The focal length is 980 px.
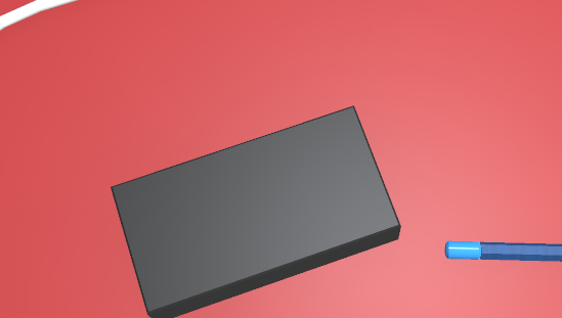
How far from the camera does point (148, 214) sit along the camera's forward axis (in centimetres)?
38.2

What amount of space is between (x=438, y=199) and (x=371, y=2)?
94 mm

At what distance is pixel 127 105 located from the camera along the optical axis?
421mm

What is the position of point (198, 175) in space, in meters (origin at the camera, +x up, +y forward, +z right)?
(-0.006, 0.386, -0.032)

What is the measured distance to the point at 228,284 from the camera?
371 mm

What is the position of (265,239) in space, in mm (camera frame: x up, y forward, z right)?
(-31, 376, -6)

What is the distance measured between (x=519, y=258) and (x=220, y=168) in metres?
0.123

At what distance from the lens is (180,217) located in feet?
1.249

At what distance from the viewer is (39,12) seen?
0.438 metres

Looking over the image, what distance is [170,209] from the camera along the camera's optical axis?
15.03 inches

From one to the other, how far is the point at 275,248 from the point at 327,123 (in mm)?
54

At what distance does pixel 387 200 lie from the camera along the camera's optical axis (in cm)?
37.8

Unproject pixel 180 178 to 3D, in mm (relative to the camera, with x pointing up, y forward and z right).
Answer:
(-8, 386, -39)

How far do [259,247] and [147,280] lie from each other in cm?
4.4

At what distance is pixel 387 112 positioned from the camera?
41.3cm

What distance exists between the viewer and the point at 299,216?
0.378 meters
